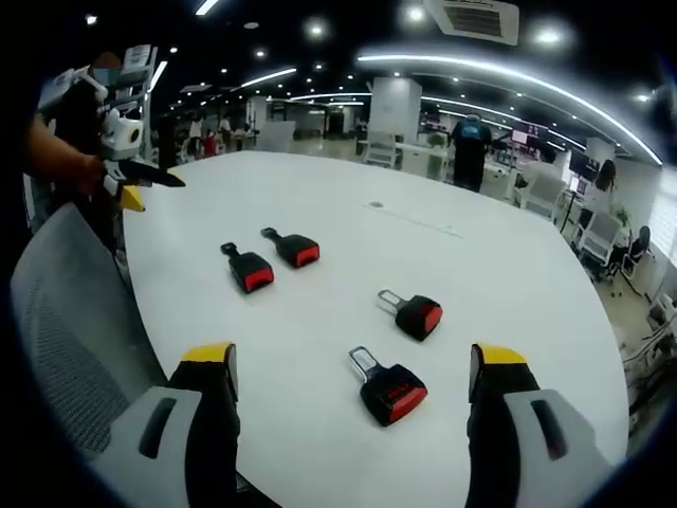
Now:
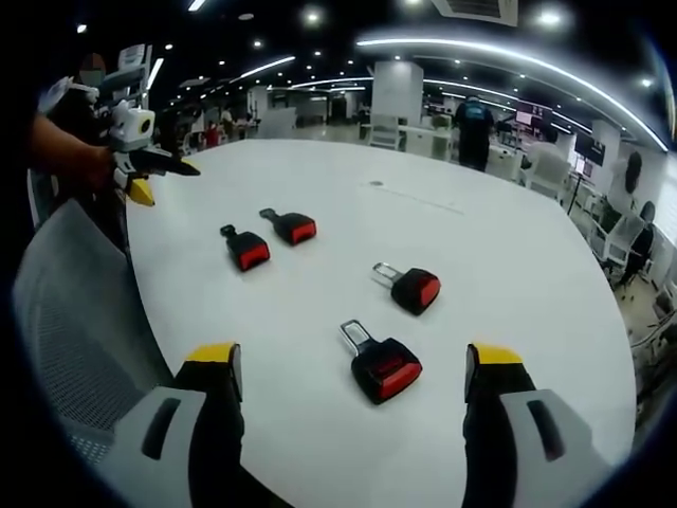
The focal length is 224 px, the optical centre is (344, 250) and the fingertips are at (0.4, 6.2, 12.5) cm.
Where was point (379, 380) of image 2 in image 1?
[388, 405]
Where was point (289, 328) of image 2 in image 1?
[296, 354]
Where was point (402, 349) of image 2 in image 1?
[409, 375]
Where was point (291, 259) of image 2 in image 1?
[295, 283]
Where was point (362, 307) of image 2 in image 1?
[367, 333]
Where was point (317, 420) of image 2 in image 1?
[328, 444]
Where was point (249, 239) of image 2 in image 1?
[252, 260]
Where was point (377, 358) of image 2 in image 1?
[385, 384]
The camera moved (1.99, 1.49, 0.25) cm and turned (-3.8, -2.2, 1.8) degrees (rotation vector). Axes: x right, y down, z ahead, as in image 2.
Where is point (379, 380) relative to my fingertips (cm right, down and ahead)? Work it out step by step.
In image 1: (388, 405)
Lens distortion: too large to triangulate
Depth ≈ 15.9 cm
Right of the camera ≈ 2.8 cm
Down from the camera ≈ 10.7 cm
Offset = (right, down, depth) − fingertips = (2.8, 10.7, 15.9) − (0.4, 6.2, 12.5) = (2.4, 4.5, 3.4) cm
Is that point where the fingertips would close? no
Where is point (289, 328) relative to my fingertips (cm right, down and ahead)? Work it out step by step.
In image 1: (296, 354)
Lens distortion: small
Corrected for the turn = (296, 354) rotated by (3.8, 2.2, -1.8) degrees = (309, 337)
Parallax in x = 309 − 289 = 20 px
Pixels from centre = 309 − 344 = -35 px
Depth = (focal length × move right − pixels from centre × move ahead) / parallax = (224 × 1.99 − (-35) × 0.25) / 20 = (445.76 − (-8.75)) / 20 = 454.51 / 20 = 22.7 cm
Right of the camera ≈ -6.0 cm
Down from the camera ≈ 8.5 cm
Offset = (right, down, depth) − fingertips = (-6.0, 8.5, 22.7) − (0.4, 6.2, 12.5) = (-6.4, 2.3, 10.2) cm
Is that point where the fingertips would close? no
